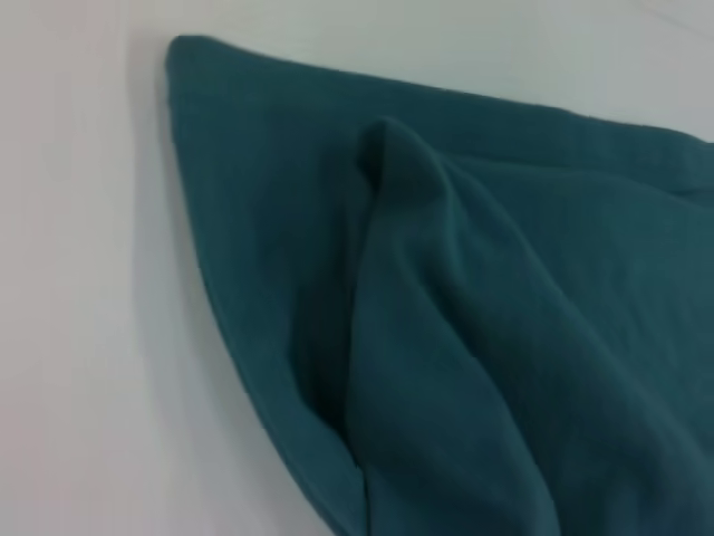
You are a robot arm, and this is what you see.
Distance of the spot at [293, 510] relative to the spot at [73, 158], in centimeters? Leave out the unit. 12.6
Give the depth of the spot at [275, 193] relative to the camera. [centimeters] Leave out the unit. 23.8
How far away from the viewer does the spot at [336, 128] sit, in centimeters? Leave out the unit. 25.2
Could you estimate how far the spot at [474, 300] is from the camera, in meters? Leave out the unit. 0.212
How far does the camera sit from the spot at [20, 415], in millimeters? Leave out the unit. 180
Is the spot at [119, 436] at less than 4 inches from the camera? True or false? false
